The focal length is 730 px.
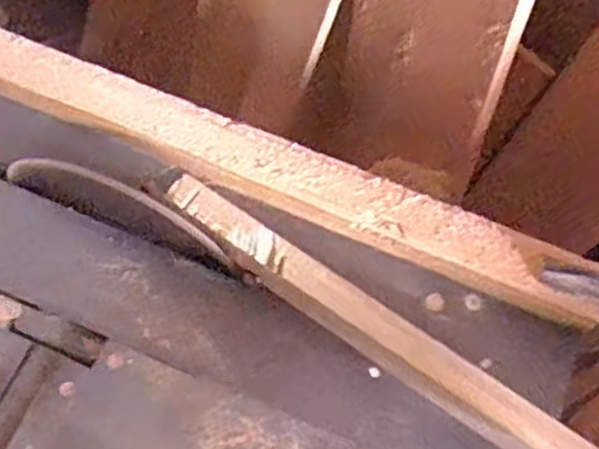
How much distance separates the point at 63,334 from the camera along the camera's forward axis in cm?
62.5

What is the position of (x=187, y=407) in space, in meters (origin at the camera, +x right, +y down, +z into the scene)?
(-0.092, 0.150, 0.600)

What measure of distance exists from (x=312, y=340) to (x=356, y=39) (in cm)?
34.6

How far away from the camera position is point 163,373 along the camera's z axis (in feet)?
2.00

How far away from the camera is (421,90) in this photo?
77.3 centimetres

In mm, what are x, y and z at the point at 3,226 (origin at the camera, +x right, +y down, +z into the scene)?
(-269, 2, 664)

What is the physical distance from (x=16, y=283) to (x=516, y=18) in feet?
1.66

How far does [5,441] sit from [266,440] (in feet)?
0.69

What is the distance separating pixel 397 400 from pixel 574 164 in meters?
0.48

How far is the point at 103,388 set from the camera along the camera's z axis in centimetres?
60.7

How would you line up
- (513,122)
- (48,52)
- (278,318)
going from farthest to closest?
(513,122) > (48,52) > (278,318)

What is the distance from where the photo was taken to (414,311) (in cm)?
66.6

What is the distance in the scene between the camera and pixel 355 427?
1.973 feet

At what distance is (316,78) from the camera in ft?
2.78

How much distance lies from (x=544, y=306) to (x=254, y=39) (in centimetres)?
46.3

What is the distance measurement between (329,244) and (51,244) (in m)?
0.25

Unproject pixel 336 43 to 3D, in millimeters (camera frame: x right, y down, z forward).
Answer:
(41, -199, 812)

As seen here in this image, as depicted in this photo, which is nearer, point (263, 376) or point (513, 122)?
point (263, 376)

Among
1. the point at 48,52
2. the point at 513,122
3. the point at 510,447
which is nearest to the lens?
the point at 510,447

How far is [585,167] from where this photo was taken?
3.069 feet

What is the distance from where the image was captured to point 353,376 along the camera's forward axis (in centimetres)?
62.1

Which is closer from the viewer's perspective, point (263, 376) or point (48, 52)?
point (263, 376)

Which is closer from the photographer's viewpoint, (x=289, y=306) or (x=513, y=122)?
(x=289, y=306)
